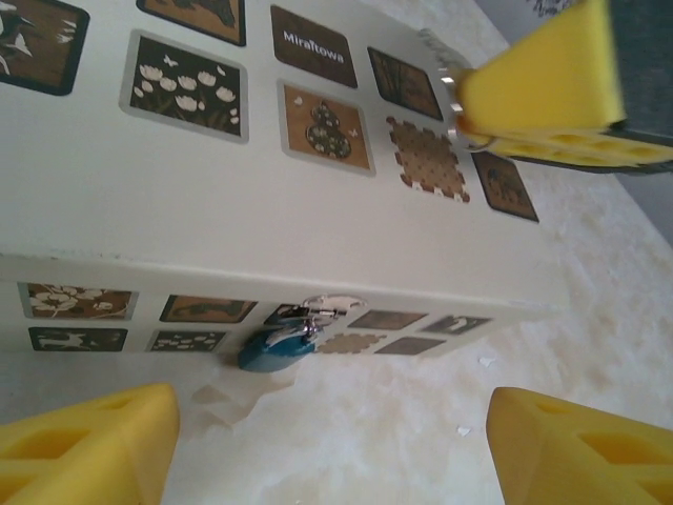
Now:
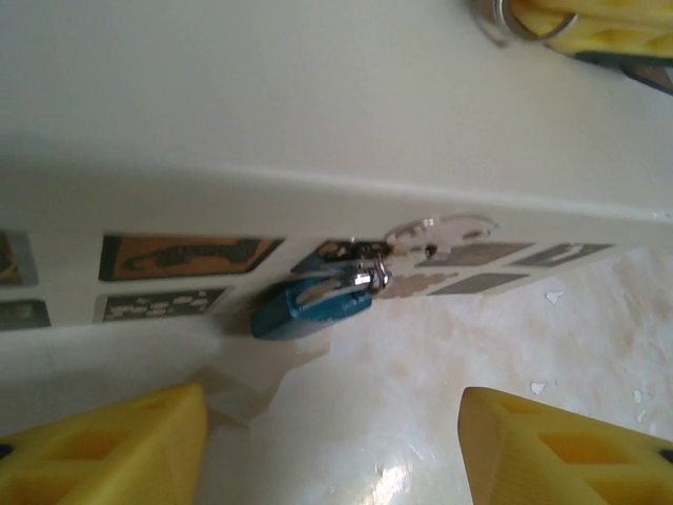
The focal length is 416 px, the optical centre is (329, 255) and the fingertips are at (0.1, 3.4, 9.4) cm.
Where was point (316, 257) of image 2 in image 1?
[276, 314]
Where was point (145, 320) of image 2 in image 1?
[174, 352]
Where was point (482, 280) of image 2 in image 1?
[411, 343]
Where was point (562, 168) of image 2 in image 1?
[409, 269]
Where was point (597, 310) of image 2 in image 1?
[528, 376]
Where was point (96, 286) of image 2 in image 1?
[156, 324]
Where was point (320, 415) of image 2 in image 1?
[283, 427]
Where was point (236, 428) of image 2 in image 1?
[224, 427]
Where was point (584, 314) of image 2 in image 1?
[514, 377]
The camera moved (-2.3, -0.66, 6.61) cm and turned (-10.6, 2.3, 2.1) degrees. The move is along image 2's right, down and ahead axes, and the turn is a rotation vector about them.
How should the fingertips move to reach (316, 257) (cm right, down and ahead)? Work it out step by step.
Same point in image 1: (276, 314)
Lens distortion: small
With the camera's turn undone = (276, 314) rotated by (10.6, -2.3, -2.1) degrees = (260, 239)
Shift in x = 260 − 316 = -56 px
Pixels from centre = 260 − 329 = -69 px
Depth = (focal length × move right − pixels from centre × move ahead) ÷ shift = (416 × (-2.3) − (-69) × 6.61) ÷ (-56) = (-956.8 − (-456.09)) ÷ (-56) = -500.71 ÷ (-56) = 8.9 cm
Right of the camera = (x − centre x) × depth ÷ focal length = (316 − 329) × 8.9 ÷ 416 = -0.3 cm
Down from the camera = (y − centre y) × depth ÷ focal length = (257 − 255) × 8.9 ÷ 416 = 0.0 cm
From the fingertips = (right, down, depth) − fingertips = (-0.3, 0.0, 8.9) − (0.1, 3.4, 9.4) = (-0.4, -3.4, -0.5) cm
Between the fingers? no
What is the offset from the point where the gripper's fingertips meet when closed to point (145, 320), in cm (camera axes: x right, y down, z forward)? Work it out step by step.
Same point in image 1: (174, 352)
Lens distortion: small
With the camera's turn undone = (174, 352) rotated by (10.6, -2.3, -2.1) degrees = (161, 280)
Shift in y = 280 − 320 = -40 px
Pixels from centre = 280 − 255 = 25 px
Depth = (focal length × move down − pixels from centre × move ahead) ÷ shift = (416 × (-0.66) − 25 × 6.61) ÷ (-40) = (-274.56 − 165.25) ÷ (-40) = -439.81 ÷ (-40) = 11.0 cm
Right of the camera = (x − centre x) × depth ÷ focal length = (145 − 329) × 11.0 ÷ 416 = -4.9 cm
Down from the camera = (y − centre y) × depth ÷ focal length = (320 − 255) × 11.0 ÷ 416 = 1.7 cm
From the fingertips = (right, down, depth) − fingertips = (-4.9, 1.7, 11.0) − (0.1, 3.4, 9.4) = (-5.0, -1.7, 1.6) cm
Between the fingers? no
